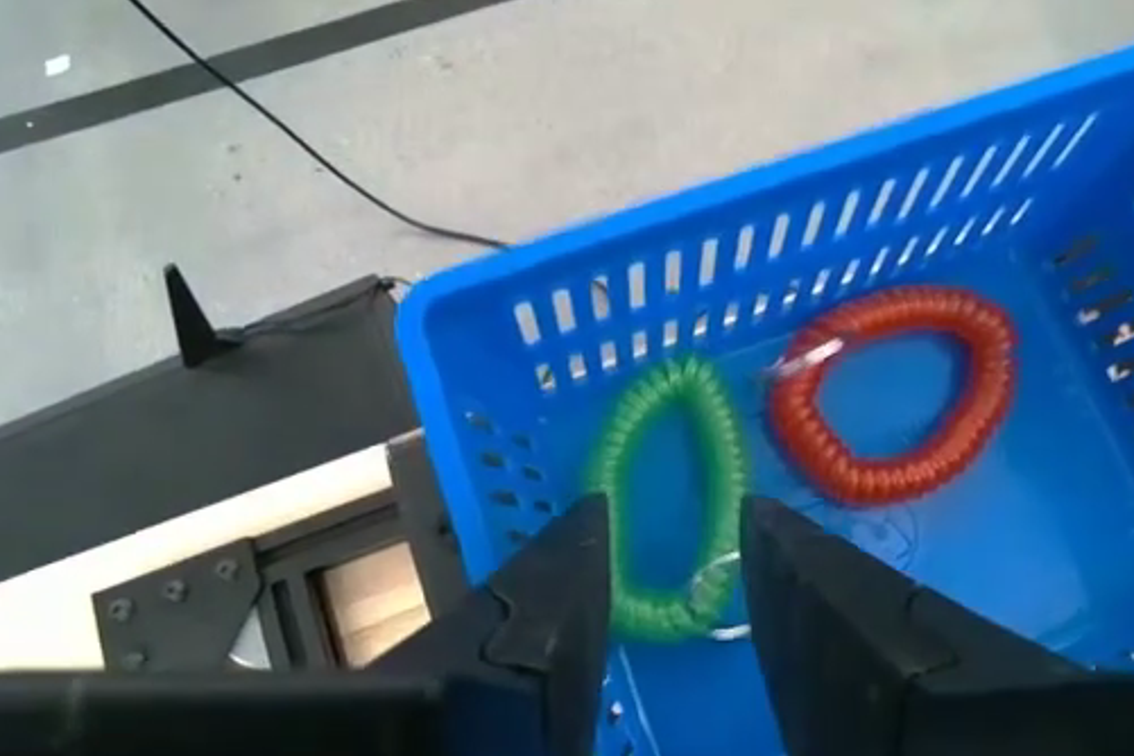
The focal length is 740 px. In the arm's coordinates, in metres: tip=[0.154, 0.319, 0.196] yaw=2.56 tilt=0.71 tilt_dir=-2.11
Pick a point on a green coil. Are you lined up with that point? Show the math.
Green coil: pixel (675, 614)
Going straight down, the gripper lands at: (669, 576)
Offset right in the picture ≈ 0.001 m
Offset up in the picture ≈ -0.008 m
Picture right, in the arm's axes = (cos(yaw), sin(yaw)) = (cos(2.56), sin(2.56)) = (-0.836, 0.549)
Picture up, in the arm's axes = (-sin(yaw), cos(yaw)) = (-0.549, -0.836)
Move = offset right · picture right + offset up · picture up = 0.001 · (-0.836, 0.549) + (-0.008) · (-0.549, -0.836) = (0.004, 0.007) m
New position = tip + move = (0.154, 0.319) + (0.004, 0.007) = (0.158, 0.326) m
Length of the move = √(0.004² + 0.007²) = 0.008 m
Lined up (within 0.02 m)? 0.008 < 0.02, so yes
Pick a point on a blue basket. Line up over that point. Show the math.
Blue basket: pixel (1107, 195)
Going straight down, the gripper lands at: (669, 576)
Offset right in the picture ≈ 0.093 m
Offset up in the picture ≈ 0.075 m
Picture right, in the arm's axes = (cos(yaw), sin(yaw)) = (cos(2.56), sin(2.56)) = (-0.836, 0.549)
Picture up, in the arm's axes = (-sin(yaw), cos(yaw)) = (-0.549, -0.836)
Move = offset right · picture right + offset up · picture up = 0.093 · (-0.836, 0.549) + 0.075 · (-0.549, -0.836) = (-0.119, -0.012) m
New position = tip + move = (0.154, 0.319) + (-0.119, -0.012) = (0.035, 0.307) m
Length of the move = √((-0.119)² + (-0.012)²) = 0.120 m
Lined up to begin with (within 0.02 m)? 0.120 ≥ 0.02, so no
